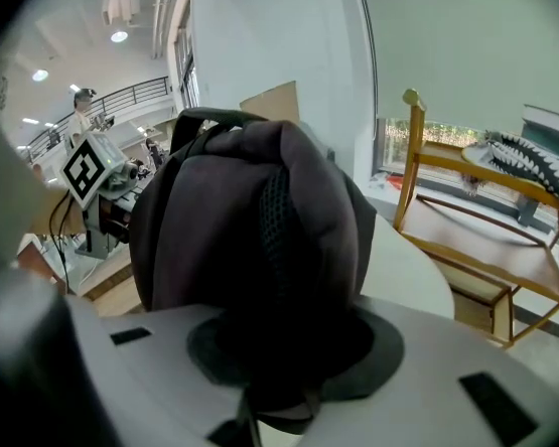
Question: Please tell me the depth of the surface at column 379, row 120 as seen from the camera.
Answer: In camera coordinates, the surface at column 379, row 120 has a depth of 60.3 cm.

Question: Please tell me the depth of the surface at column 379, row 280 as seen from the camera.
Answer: In camera coordinates, the surface at column 379, row 280 has a depth of 27.5 cm.

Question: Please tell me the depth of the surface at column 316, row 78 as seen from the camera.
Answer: In camera coordinates, the surface at column 316, row 78 has a depth of 54.6 cm.

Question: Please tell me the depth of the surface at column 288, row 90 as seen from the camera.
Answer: In camera coordinates, the surface at column 288, row 90 has a depth of 70.1 cm.

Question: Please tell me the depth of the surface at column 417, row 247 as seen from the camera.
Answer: In camera coordinates, the surface at column 417, row 247 has a depth of 30.1 cm.

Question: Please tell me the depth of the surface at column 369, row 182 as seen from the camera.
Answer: In camera coordinates, the surface at column 369, row 182 has a depth of 74.8 cm.

